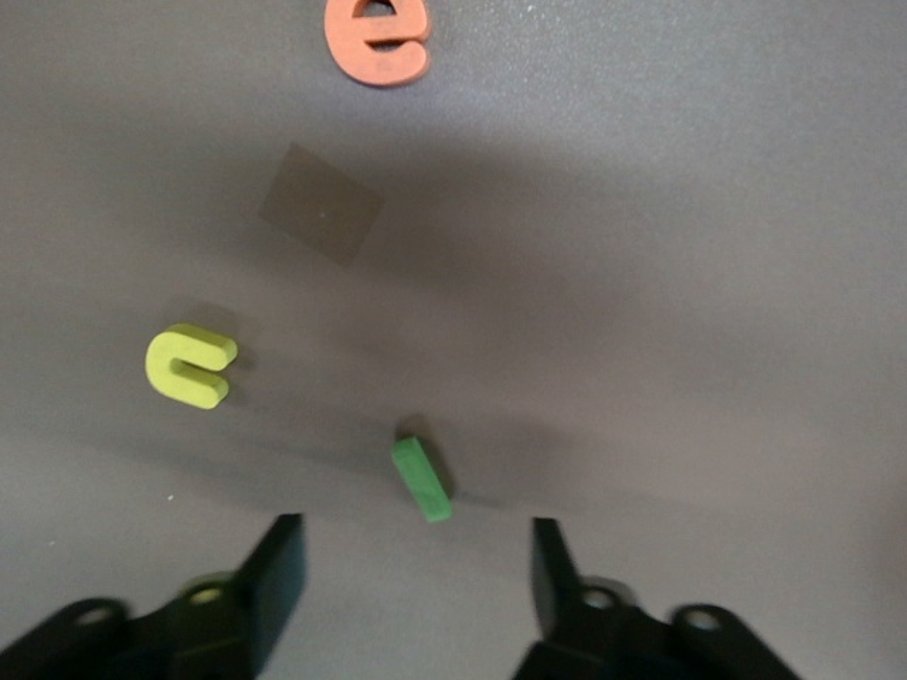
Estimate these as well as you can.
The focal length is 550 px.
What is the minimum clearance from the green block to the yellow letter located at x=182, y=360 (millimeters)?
56
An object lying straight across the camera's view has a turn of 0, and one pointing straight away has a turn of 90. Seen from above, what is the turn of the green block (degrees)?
66
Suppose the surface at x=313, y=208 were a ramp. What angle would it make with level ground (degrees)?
0
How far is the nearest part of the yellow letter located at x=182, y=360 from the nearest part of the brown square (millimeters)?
39
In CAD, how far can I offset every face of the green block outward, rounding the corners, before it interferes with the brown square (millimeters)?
60
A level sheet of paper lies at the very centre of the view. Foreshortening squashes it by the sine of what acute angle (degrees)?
69
